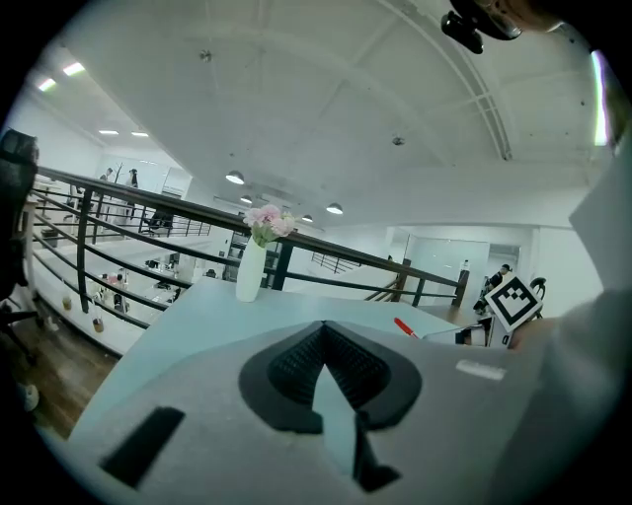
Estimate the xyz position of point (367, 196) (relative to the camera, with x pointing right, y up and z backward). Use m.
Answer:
(1.593, 1.833, -4.909)

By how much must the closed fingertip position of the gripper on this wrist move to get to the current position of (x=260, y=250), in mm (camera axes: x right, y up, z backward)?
(-192, 52, -319)

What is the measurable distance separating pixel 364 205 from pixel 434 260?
305.1 centimetres

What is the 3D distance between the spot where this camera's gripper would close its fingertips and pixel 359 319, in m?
0.499

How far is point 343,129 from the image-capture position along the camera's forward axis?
8.934 feet

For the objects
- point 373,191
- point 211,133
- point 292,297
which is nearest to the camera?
point 292,297

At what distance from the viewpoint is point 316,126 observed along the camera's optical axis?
277.4 cm

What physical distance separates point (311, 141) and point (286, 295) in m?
3.978

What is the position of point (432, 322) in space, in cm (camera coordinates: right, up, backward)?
(59.2, -39.1, -65.4)

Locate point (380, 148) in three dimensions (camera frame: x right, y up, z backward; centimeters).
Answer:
(137.0, 236.2, -297.3)

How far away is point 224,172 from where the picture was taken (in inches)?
183.20

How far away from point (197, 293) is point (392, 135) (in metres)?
3.755

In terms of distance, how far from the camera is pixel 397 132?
237.0 cm

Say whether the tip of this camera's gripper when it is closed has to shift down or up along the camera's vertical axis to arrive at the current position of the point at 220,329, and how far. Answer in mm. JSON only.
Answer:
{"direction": "down", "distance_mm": 116}

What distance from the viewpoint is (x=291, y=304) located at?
51.9 centimetres

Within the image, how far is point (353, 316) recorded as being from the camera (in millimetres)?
553

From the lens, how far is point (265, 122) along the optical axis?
2.756 metres

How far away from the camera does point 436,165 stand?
2.752 m

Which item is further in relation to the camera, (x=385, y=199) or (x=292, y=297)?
(x=385, y=199)

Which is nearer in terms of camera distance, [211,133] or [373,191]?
[211,133]

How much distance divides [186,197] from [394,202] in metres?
6.558

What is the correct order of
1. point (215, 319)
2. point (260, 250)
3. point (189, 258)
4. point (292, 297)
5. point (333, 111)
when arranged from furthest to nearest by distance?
point (189, 258), point (333, 111), point (292, 297), point (260, 250), point (215, 319)

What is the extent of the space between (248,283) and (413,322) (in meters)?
0.734

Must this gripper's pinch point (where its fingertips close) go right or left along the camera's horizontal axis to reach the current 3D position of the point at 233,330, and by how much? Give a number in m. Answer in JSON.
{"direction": "left", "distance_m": 0.197}

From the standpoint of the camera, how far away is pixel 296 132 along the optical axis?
3.047 m

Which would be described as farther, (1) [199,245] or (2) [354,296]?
(1) [199,245]

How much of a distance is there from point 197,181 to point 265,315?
6.436m
